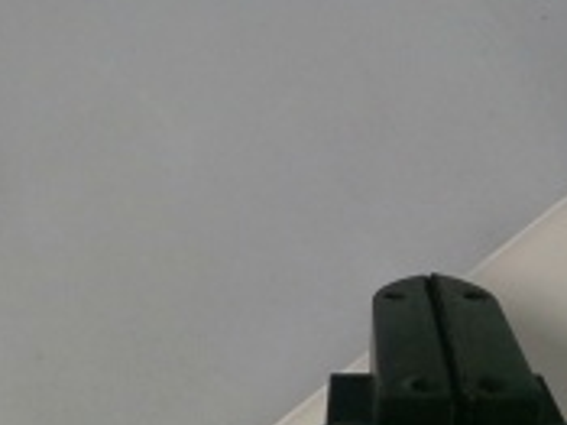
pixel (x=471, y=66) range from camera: 0.164 m
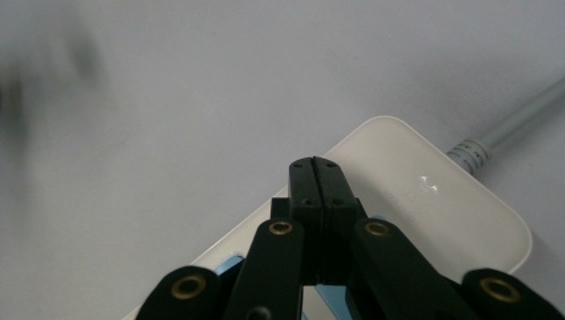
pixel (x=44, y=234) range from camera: 0.183 m
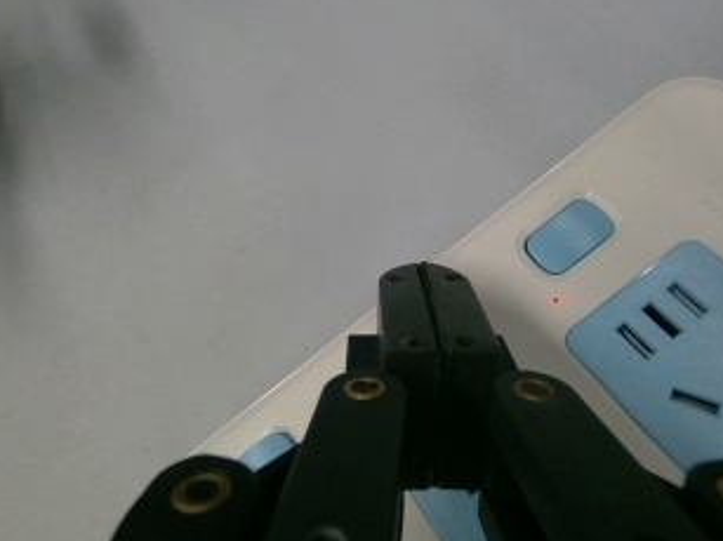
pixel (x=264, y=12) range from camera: 0.220 m
